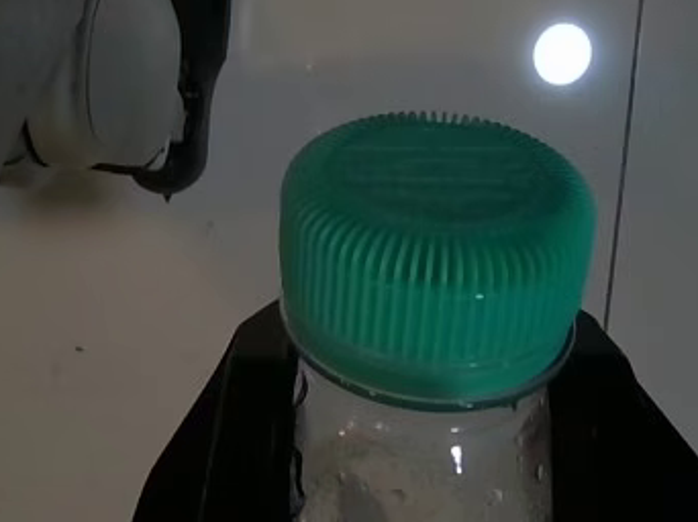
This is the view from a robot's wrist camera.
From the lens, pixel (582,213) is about 2.9 inches away.
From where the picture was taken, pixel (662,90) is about 24.2 inches away.
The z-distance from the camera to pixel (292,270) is 2.9 inches.
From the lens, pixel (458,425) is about 3.0 inches away.
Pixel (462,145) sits 3.1 inches from the camera.
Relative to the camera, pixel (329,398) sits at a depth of 3.0 inches.
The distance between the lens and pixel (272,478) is 3.1 inches.
